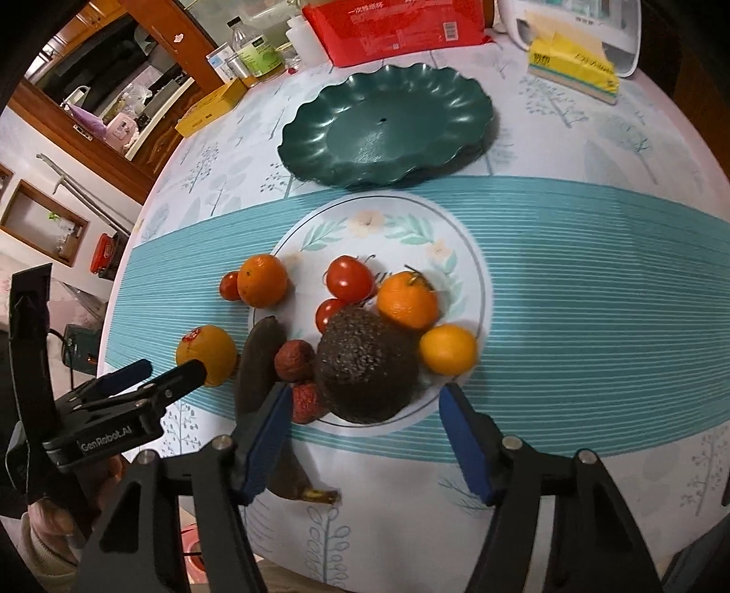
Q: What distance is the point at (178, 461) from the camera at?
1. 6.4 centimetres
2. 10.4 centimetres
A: 1
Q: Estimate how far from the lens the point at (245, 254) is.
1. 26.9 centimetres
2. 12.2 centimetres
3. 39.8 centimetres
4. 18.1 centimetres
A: 1
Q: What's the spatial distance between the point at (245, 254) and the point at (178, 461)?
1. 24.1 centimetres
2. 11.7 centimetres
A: 1
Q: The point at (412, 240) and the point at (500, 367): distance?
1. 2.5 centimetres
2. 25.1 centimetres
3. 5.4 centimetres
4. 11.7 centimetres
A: 4
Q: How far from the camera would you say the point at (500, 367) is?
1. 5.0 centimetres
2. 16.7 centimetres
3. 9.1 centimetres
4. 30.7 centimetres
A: 2
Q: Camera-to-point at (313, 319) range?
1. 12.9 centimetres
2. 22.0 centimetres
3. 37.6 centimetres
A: 2
